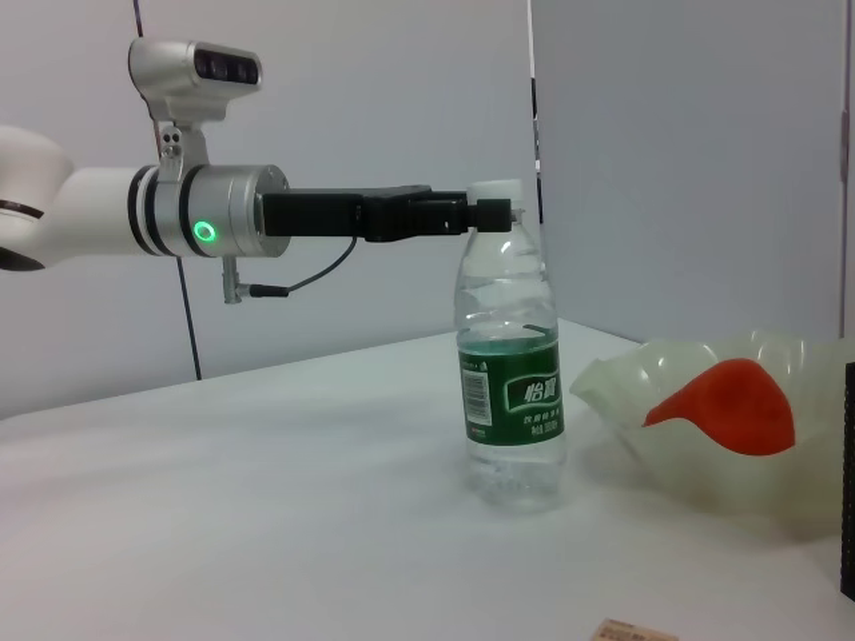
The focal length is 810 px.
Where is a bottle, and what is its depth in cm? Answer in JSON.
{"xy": [505, 319], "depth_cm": 46.4}
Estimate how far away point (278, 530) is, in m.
0.487
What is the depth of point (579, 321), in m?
0.916
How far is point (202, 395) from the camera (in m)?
0.773
